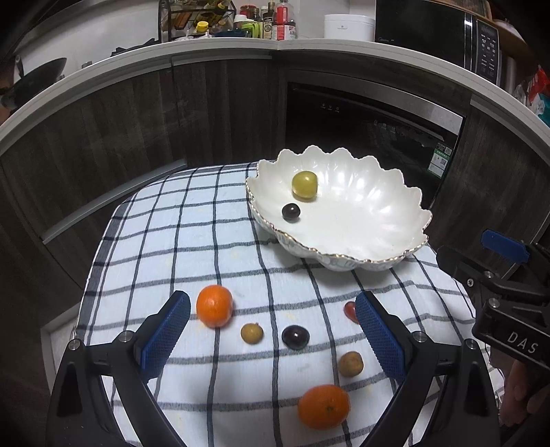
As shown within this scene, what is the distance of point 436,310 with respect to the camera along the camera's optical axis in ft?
0.677

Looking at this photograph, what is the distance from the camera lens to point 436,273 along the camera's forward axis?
0.248m

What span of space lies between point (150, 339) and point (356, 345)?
8.20 inches

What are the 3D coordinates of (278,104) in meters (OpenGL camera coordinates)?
(0.024, 0.504, -0.707)

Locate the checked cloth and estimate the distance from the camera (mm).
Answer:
(192, 240), 304 mm

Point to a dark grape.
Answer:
(290, 211)

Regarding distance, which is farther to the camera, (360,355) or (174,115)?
(174,115)

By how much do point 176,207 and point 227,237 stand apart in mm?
128

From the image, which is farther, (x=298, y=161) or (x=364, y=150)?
(x=364, y=150)

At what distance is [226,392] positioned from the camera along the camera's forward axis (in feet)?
0.527

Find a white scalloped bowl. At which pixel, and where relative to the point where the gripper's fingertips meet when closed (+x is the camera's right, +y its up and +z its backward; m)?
(388, 220), offset (0.201, 0.059, -0.195)

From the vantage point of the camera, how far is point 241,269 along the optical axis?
0.272 meters

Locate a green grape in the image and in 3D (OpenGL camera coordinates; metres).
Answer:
(304,185), at (0.053, 0.080, -0.340)

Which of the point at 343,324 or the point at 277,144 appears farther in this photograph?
the point at 277,144

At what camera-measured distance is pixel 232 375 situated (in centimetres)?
17.4

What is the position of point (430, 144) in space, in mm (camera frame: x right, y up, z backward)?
(392, 220, -377)

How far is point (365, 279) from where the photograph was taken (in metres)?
0.258

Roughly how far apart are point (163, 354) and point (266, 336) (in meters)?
0.154

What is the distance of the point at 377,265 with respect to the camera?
8.37 inches

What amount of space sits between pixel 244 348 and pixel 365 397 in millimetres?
139

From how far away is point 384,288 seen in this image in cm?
24.5
